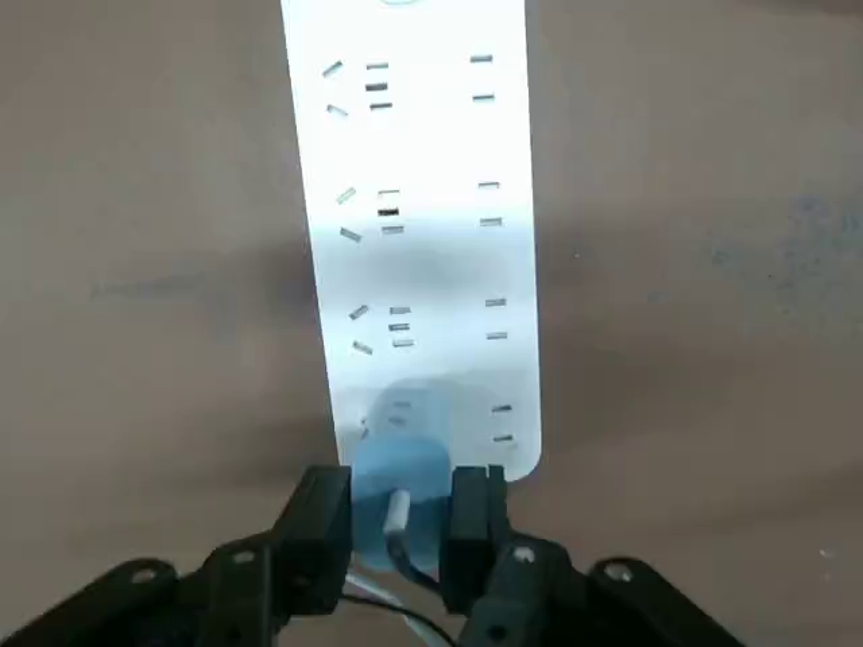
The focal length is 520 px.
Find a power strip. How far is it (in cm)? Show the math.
Location: (411, 108)
Opposite edges: (311, 243), (533, 233)
Apparent size = √((533 - 311)² + (243 - 233)²) = 222 px
Physical size ≈ 7.9 cm
Depth = focal length × physical size / apparent size = 520 × 7.9 / 222 = 18.5 cm
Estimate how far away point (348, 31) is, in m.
0.171
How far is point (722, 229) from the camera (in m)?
0.211
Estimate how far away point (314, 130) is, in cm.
17.7
